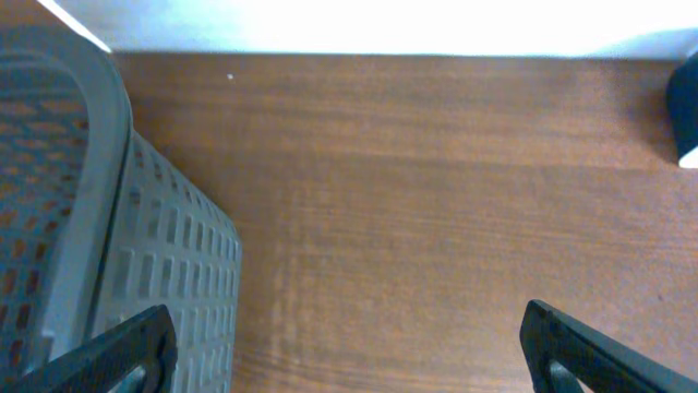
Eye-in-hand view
the grey perforated plastic basket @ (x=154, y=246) left-right relation to gripper: left
end effector approach distance the grey perforated plastic basket: 12.1cm
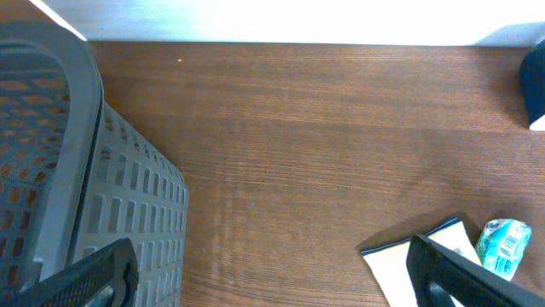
the grey perforated plastic basket @ (x=72, y=146) left-right relation to gripper: left
end effector approach distance the grey perforated plastic basket @ (x=72, y=146): 8.2cm
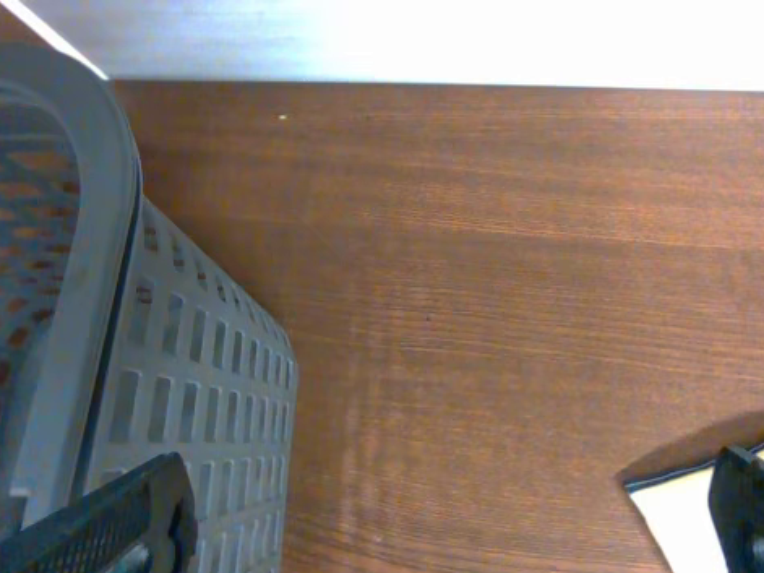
the grey perforated plastic basket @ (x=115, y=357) left-right relation to gripper: left
end effector approach distance the grey perforated plastic basket: 8.2cm
